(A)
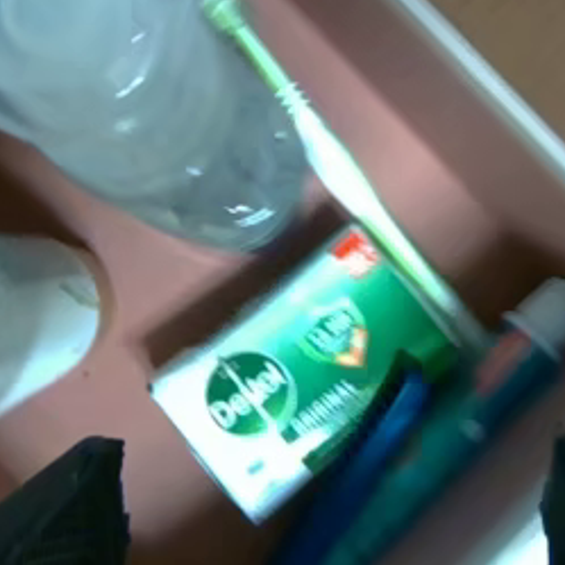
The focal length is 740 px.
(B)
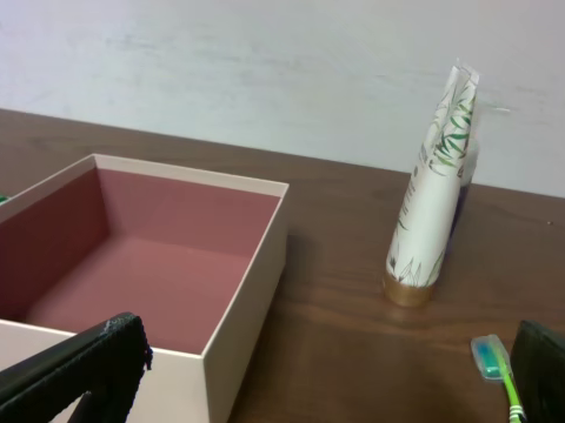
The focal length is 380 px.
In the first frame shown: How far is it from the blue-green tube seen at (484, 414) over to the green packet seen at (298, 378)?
6.1 cm

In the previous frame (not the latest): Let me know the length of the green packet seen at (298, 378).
8.8 cm

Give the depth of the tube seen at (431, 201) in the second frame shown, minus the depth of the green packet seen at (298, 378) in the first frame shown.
5.4 cm

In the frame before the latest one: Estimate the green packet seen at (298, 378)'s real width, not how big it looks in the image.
5.1 cm

